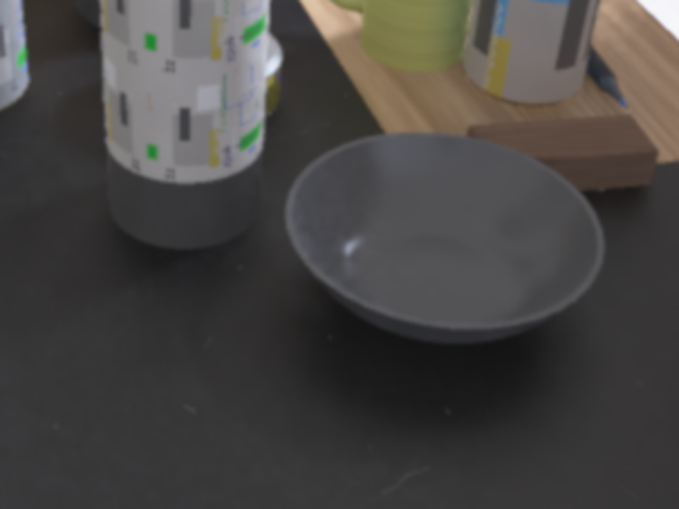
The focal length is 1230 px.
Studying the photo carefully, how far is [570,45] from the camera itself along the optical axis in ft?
2.33

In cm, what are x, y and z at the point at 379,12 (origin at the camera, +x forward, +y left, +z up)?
(74.2, -2.5, 14.7)

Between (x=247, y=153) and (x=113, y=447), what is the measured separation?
0.16 m

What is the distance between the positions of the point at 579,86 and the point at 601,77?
0.055 ft

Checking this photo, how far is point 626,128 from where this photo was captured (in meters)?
0.68

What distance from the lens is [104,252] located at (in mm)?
599

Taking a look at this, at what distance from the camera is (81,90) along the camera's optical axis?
2.327 feet

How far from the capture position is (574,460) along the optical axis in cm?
51.7

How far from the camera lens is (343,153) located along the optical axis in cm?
61.4

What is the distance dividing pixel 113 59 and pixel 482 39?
0.827 ft

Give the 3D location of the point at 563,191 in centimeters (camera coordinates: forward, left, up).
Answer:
(60.5, -11.1, 3.1)

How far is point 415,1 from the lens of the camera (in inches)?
28.57

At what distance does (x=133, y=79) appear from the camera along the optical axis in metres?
0.55
